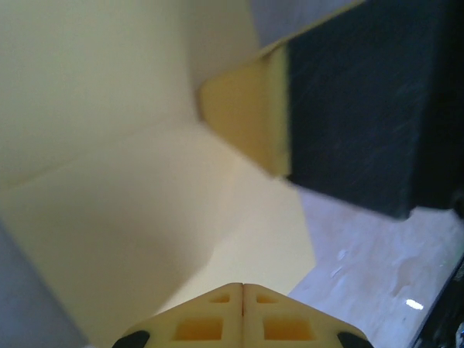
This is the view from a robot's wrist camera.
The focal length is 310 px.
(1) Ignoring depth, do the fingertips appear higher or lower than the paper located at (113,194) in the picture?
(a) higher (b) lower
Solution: (b)
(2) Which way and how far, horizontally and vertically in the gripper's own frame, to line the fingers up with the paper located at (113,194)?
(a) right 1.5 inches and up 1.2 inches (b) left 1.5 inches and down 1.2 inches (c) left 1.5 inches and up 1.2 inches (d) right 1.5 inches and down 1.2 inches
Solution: (c)
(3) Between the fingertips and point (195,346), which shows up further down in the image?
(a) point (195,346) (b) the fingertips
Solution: (a)
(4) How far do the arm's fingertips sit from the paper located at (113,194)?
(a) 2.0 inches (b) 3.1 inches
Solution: (a)
